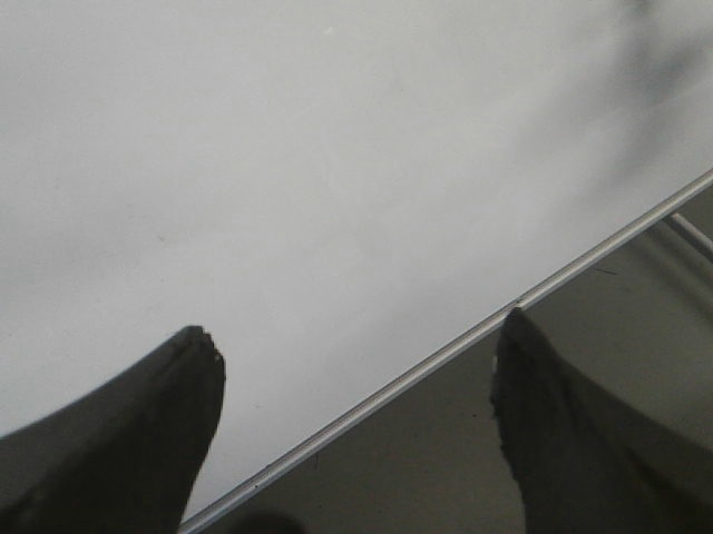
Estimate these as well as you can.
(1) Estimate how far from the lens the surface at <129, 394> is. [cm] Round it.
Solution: Around 9 centimetres
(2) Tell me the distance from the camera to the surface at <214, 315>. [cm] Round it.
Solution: Around 38 centimetres
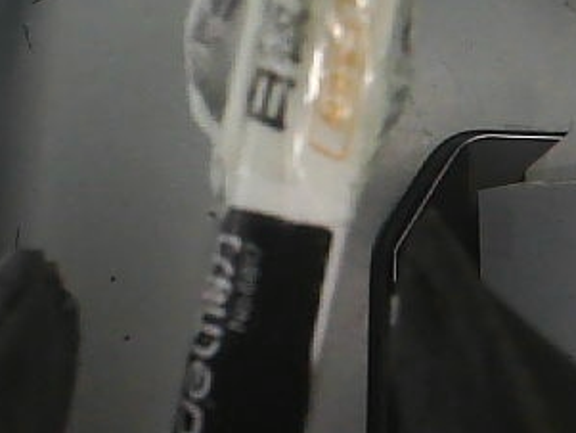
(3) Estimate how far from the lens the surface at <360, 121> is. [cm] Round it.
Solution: Around 10 centimetres
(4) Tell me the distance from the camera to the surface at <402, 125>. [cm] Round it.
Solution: Around 112 centimetres
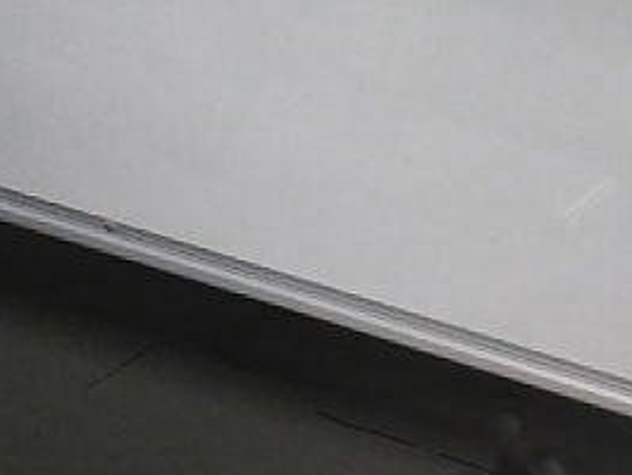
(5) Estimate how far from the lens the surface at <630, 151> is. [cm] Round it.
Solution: Around 44 centimetres
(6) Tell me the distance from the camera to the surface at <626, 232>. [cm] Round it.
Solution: Around 46 centimetres
